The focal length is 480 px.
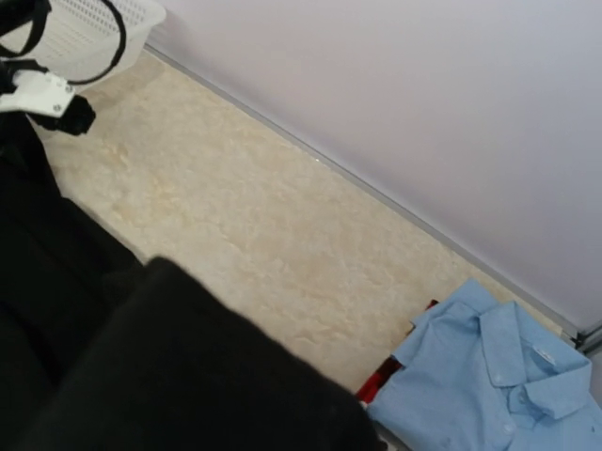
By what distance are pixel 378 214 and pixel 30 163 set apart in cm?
47.1

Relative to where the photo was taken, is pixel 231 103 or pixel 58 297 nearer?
pixel 58 297

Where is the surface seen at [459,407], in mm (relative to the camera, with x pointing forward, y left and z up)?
(443, -161, -179)

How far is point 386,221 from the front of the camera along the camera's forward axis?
68.5cm

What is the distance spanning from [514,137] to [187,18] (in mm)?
524

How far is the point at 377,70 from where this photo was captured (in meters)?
0.62

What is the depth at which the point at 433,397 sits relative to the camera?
0.46 metres

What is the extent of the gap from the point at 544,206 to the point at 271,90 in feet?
1.43

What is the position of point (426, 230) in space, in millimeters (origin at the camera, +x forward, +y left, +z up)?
(703, -194, -7)

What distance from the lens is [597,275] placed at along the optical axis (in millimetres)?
615

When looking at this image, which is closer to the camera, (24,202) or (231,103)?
(24,202)

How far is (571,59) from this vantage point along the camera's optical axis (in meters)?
0.48

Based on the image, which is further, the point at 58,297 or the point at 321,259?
the point at 321,259

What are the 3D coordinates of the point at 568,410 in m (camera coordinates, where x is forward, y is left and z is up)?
(0.457, -0.294, -0.199)

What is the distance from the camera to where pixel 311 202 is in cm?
66.6

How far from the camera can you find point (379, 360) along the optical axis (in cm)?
54.3

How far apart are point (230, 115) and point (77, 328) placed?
41.0cm

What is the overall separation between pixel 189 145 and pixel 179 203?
0.359 ft

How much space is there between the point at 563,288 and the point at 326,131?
1.413ft

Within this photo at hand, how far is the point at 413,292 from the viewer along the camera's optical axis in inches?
24.39

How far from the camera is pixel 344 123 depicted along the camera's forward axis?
0.70m
